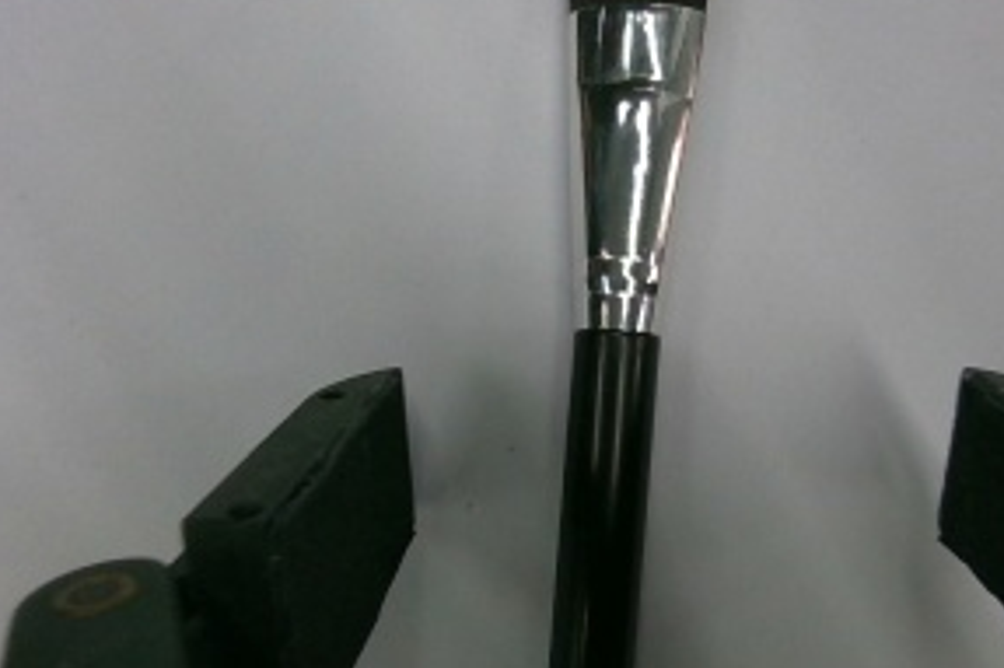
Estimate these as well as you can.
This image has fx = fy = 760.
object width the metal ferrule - 0.014m
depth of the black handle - 0.101m
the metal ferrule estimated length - 0.044m
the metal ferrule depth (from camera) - 0.104m
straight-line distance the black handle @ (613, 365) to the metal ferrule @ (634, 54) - 0.043m
